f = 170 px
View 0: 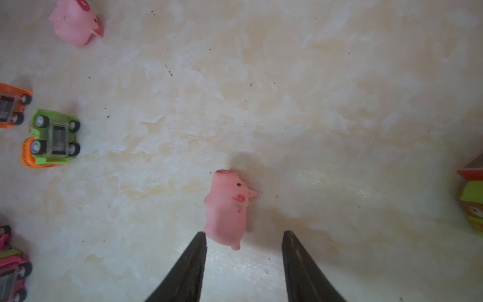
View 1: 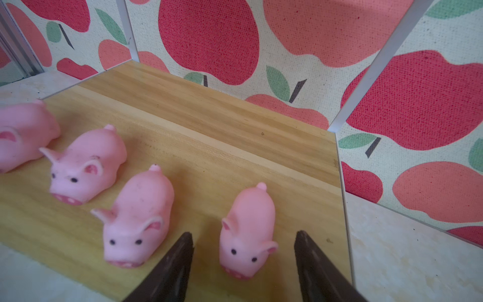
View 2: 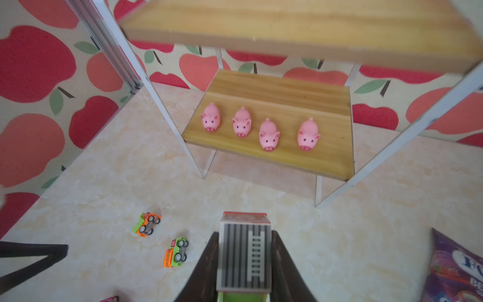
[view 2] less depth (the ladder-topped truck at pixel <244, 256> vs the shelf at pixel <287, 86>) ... the ladder-topped truck
